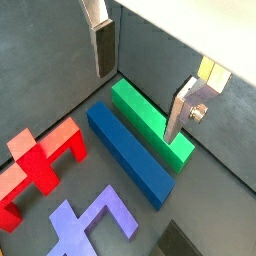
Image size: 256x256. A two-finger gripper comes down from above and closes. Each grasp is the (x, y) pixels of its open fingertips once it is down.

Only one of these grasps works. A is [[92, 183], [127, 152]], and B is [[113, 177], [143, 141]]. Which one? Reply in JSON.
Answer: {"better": "B", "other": "finger_hits_object"}

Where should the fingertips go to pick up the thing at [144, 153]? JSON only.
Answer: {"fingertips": [[112, 172], [138, 138]]}

